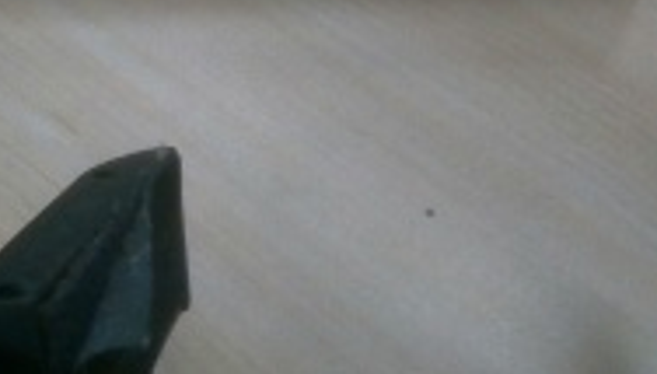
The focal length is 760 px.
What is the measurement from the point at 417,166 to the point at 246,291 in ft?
0.120

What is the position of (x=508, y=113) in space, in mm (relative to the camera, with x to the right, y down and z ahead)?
(33, -14, 138)

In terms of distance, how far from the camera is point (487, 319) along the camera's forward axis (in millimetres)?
125

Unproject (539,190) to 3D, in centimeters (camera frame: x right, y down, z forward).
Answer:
(3.7, 0.1, 13.2)

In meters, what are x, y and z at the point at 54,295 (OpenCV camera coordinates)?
(-0.023, 0.009, 0.067)

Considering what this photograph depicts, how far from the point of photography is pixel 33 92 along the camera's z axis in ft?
0.465

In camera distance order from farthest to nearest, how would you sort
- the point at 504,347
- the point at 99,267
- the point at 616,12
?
the point at 616,12
the point at 504,347
the point at 99,267

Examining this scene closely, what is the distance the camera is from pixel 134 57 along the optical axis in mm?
144

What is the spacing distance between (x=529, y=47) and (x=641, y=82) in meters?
0.022

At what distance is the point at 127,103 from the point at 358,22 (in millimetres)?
45

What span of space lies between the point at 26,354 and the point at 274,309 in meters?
0.063

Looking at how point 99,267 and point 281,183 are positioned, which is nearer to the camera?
point 99,267

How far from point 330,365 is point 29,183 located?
0.061 m

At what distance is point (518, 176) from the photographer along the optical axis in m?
0.133

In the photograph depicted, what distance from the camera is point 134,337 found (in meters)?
0.083

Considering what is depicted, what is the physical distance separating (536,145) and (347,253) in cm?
4.0

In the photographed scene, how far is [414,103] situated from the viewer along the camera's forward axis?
5.47 inches

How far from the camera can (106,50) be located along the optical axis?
0.474 ft

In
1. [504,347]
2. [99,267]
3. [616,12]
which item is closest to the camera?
[99,267]

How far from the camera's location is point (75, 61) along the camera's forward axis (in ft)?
0.472

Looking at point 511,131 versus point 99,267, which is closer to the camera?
point 99,267

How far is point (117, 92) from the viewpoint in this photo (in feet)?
0.463

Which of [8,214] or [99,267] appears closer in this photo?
[99,267]
